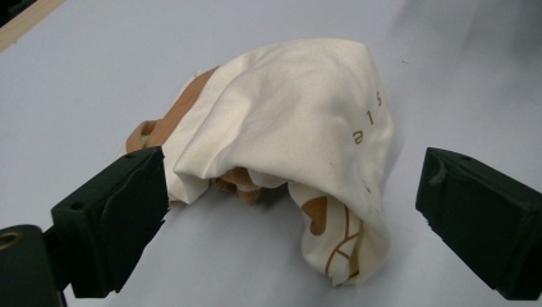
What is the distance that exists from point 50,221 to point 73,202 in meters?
0.166

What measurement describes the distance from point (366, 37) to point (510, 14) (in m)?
0.113

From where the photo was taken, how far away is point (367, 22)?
0.770 feet

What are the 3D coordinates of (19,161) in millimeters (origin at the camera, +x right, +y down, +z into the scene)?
(-196, 6, 215)

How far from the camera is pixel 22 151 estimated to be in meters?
0.220

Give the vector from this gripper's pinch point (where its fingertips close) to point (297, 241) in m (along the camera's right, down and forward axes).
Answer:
(0.005, 0.048, 0.047)

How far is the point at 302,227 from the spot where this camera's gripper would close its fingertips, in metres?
0.065

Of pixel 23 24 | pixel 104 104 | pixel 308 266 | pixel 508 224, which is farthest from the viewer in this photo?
pixel 23 24

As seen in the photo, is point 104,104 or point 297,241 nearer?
point 297,241

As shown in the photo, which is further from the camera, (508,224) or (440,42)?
(440,42)

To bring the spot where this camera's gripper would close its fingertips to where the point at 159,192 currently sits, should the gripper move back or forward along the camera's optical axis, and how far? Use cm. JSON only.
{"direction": "back", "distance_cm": 2.5}

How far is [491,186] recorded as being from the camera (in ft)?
0.223

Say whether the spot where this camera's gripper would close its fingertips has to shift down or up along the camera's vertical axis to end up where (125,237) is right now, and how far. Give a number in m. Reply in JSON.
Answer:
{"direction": "down", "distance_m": 0.019}

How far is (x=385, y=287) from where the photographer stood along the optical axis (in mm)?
141

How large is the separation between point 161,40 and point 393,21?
0.681ft

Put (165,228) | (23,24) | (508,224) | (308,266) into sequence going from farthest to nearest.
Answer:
(23,24) > (165,228) > (308,266) > (508,224)

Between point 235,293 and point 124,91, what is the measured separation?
18.7cm

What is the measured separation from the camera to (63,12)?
0.310 metres

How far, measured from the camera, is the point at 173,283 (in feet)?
0.513

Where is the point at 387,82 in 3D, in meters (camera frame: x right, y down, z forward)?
(0.085, -0.052, 0.202)

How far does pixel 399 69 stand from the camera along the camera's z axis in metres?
0.207

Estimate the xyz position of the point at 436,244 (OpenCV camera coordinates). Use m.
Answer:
(0.089, 0.049, 0.148)

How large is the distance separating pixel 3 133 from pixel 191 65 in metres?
0.168

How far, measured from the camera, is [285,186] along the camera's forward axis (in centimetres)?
17.5

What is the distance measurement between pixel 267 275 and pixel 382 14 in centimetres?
22.7

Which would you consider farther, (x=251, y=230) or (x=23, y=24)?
(x=23, y=24)

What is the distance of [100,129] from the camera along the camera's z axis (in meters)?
0.219
